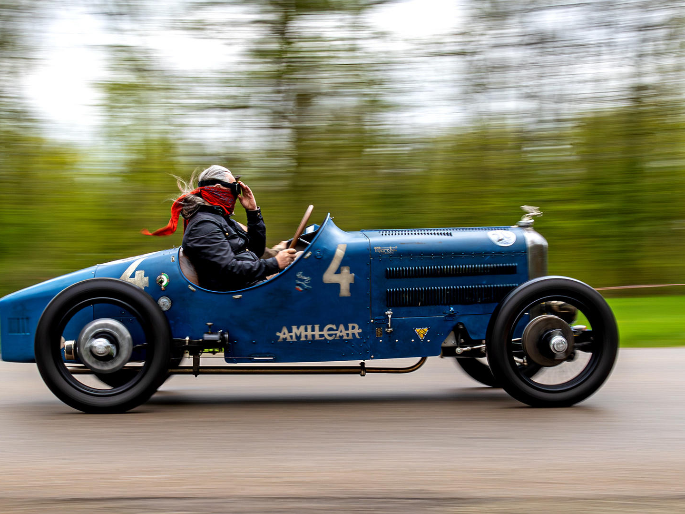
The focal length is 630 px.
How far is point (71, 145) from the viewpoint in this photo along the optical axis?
10.5 m

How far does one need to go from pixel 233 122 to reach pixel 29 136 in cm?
346

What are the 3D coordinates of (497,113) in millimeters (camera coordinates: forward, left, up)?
(10397, -2551, 2362)

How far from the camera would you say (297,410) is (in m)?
4.13

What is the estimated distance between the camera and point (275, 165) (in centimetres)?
1032

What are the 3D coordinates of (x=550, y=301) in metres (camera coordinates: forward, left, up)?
(4.06, -1.34, -0.29)

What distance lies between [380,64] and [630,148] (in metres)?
4.34

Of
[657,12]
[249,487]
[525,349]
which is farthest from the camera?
[657,12]

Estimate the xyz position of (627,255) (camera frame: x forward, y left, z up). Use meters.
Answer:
(10.18, -4.61, 0.03)

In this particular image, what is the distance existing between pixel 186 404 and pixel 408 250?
1.85m

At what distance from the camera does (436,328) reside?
13.6 ft

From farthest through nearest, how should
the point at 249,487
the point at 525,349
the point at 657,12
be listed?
the point at 657,12 → the point at 525,349 → the point at 249,487

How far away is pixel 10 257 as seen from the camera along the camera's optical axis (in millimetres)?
10272

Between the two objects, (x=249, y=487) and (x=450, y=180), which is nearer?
(x=249, y=487)

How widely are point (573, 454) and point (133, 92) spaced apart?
9.34 metres

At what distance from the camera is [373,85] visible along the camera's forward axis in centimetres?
1018

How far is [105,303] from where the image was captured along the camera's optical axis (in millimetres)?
4097

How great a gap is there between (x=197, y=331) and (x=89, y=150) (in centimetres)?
756

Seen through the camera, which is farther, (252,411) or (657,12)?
(657,12)

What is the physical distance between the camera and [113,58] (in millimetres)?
10358

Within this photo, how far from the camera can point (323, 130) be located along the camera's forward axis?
1031 centimetres

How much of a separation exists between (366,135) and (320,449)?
7.63 m
